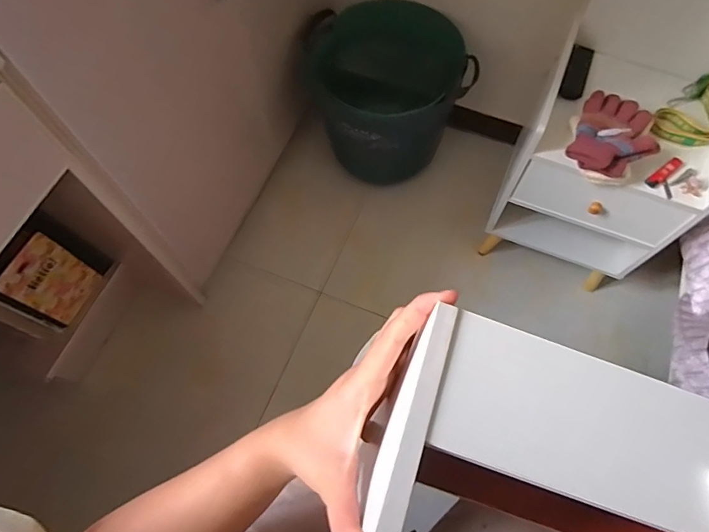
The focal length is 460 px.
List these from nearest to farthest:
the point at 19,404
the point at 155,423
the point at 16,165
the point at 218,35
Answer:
1. the point at 16,165
2. the point at 218,35
3. the point at 19,404
4. the point at 155,423

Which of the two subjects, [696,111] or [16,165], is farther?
[696,111]

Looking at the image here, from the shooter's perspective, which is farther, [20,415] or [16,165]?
[20,415]

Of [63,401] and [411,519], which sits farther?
[63,401]

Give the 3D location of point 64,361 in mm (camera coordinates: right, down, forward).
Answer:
(-618, 206, 998)

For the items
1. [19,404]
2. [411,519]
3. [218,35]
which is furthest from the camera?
[19,404]

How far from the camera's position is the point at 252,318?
3.726 feet

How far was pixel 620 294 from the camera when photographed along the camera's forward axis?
42.79 inches

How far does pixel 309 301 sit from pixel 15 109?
70.5 cm

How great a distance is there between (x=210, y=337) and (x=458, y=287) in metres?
0.632

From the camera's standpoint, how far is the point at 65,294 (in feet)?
3.186

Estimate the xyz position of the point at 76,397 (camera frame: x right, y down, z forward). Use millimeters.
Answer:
(-648, 309, 1085)

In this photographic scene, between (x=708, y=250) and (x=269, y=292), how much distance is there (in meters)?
0.926

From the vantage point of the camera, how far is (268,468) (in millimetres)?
311

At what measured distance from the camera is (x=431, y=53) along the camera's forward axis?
3.328 feet

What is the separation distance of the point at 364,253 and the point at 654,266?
69.5 cm

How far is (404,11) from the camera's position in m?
1.001

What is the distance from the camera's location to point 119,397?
112.2 cm

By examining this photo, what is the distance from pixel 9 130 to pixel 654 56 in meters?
1.009

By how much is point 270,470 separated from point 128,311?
0.903 meters

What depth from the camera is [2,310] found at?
87.9 cm

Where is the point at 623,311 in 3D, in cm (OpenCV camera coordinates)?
(66.1, 11.3, 108.9)

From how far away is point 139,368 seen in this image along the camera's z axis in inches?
44.13
